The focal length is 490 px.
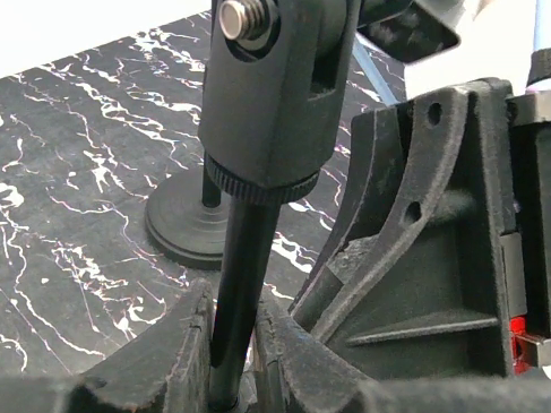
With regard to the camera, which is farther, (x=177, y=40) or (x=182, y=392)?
(x=177, y=40)

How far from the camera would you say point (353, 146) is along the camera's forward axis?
20.6 cm

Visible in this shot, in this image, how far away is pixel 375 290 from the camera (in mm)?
159

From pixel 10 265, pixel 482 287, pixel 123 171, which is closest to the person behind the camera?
pixel 482 287

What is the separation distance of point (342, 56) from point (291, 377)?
0.165 ft

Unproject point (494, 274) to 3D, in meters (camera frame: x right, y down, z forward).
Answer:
(0.068, 0.021, 0.156)

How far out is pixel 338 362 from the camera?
0.282 ft

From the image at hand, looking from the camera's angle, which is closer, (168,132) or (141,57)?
(168,132)

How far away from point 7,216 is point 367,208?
335mm

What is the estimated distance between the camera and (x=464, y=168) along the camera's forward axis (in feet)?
0.518

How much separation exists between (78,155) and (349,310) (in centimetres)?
39.0

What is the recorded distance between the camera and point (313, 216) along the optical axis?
0.455 metres

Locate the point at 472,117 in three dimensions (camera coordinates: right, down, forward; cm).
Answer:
(5.9, -2.7, 15.3)

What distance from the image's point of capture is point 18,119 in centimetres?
49.8

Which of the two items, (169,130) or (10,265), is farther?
(169,130)

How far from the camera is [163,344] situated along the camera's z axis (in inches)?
3.60

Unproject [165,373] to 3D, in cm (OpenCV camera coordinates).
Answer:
(-1.8, 2.7, 7.7)

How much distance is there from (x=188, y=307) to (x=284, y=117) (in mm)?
61

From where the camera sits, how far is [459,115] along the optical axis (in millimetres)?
151

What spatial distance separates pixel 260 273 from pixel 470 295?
9.1 cm

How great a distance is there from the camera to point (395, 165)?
7.62 inches

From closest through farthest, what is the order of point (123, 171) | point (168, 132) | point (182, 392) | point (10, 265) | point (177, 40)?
point (182, 392), point (10, 265), point (123, 171), point (168, 132), point (177, 40)

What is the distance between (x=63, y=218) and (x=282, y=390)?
1.259 ft
